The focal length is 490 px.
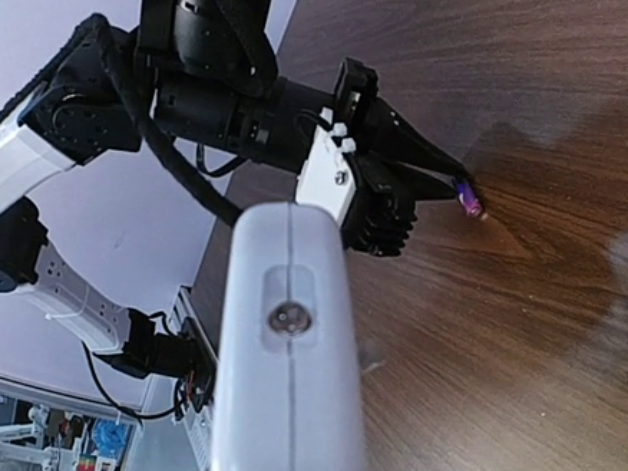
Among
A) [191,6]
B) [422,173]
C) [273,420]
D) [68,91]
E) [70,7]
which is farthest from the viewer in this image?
[70,7]

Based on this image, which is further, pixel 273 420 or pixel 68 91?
pixel 68 91

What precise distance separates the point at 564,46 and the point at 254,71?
20.0 centimetres

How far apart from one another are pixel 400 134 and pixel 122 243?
666 millimetres

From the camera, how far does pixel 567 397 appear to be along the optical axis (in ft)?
0.715

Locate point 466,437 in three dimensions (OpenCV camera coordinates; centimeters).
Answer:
(9.2, 12.0, 26.5)

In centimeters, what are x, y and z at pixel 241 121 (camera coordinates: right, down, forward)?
(-4.3, -6.8, 28.4)

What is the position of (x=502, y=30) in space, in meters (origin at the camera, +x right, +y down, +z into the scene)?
(0.145, -0.151, 0.327)

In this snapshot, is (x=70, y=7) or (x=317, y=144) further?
(x=70, y=7)

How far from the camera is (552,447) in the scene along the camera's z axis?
0.214 m

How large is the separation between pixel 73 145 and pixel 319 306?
27.0 centimetres

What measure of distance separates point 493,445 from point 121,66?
30.5 centimetres

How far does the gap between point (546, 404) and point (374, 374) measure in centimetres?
15.1

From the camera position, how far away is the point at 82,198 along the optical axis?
2.535ft

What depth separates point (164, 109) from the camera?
279 mm

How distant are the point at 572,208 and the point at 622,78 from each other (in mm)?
81

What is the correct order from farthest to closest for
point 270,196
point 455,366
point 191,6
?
point 270,196, point 455,366, point 191,6

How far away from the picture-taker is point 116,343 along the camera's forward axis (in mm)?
583

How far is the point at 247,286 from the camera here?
68 mm

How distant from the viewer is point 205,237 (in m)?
0.873

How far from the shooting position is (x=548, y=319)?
24.2 cm

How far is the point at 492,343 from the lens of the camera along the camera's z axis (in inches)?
10.68

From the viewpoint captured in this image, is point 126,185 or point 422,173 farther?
point 126,185
